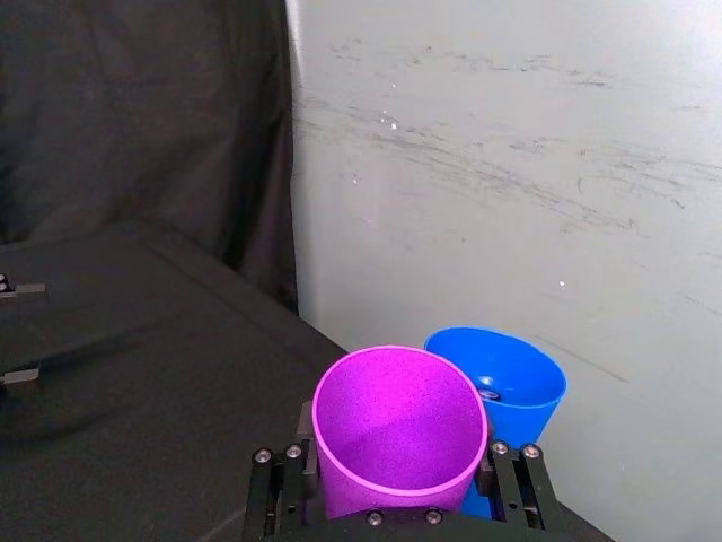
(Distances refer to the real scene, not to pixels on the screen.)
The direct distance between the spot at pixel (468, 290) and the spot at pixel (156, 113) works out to 0.598 m.
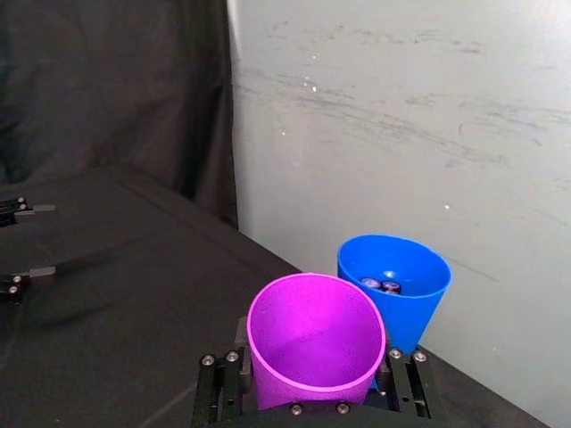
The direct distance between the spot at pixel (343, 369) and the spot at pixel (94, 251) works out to 0.445 m.
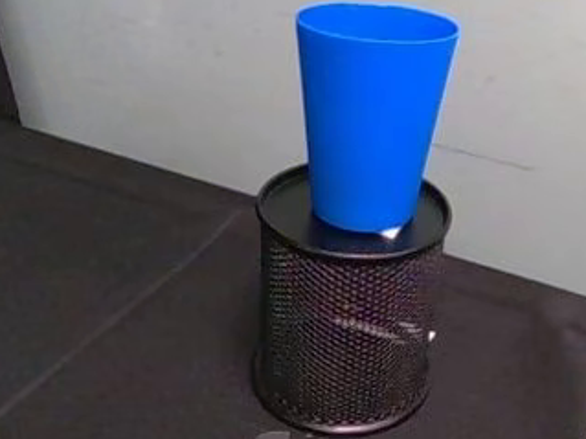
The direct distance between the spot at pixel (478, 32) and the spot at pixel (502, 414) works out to 0.421 m.
